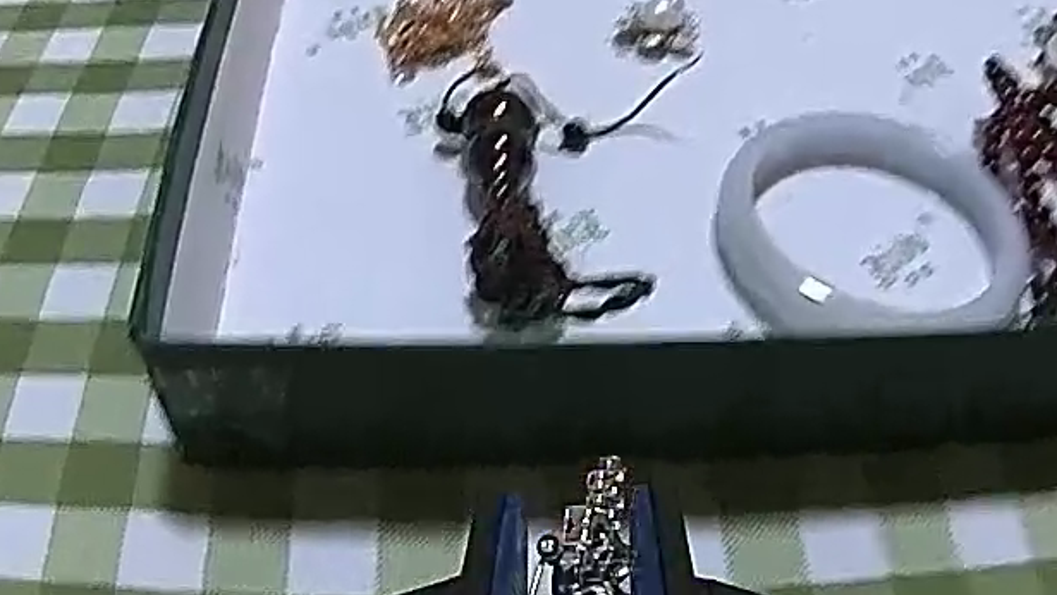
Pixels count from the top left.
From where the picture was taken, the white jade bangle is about 20.5 centimetres away.
